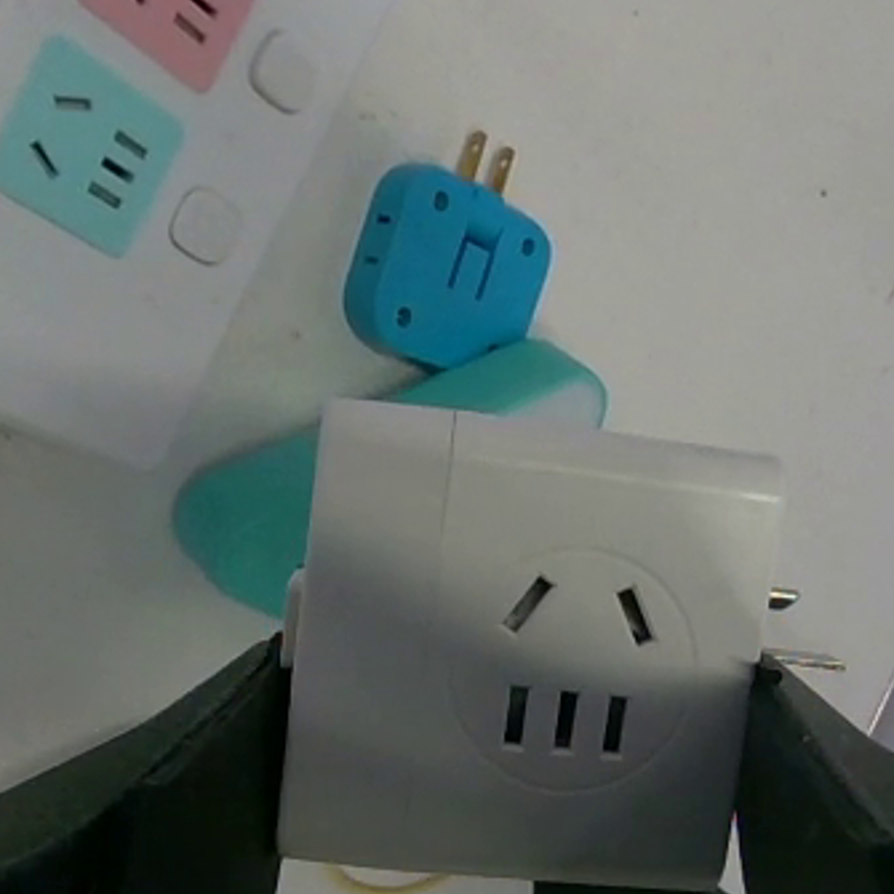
Query: will need to grip the white cube socket adapter at (529, 625), how wide is it
In centimeters, please. Number only.
Result: 5.8
Query: which of the white cube socket adapter at (529, 625) and the blue plug at (447, 273) does the camera see from farther away
Result: blue plug
